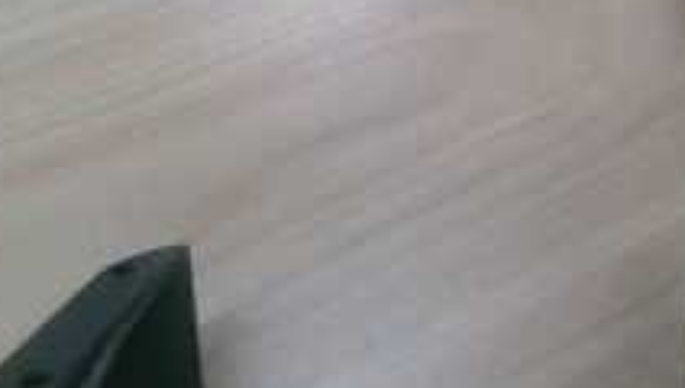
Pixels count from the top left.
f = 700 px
Prompt: Give me the depth of the point at x=121, y=143. In mm, please. Leave out the unit.
Response: 151

Prompt: Find the distance between the point at x=651, y=266 and the point at x=237, y=127. In mm, please. Leave out the unit.
Response: 89

Prompt: Of the point at x=189, y=337 and the point at x=237, y=127, is the latter farther from the camera? Yes or no?
Response: yes

Prompt: The point at x=609, y=360 is less than 200 mm from camera, true? Yes or no?
Response: yes

Prompt: Give the 3D distance separating the point at x=189, y=337 and the point at x=298, y=189. In mm, please. Leave out the unit.
Response: 55

Prompt: So how far away from us is the point at x=651, y=266 in this picture, in mm? Leave out the unit.
Response: 134

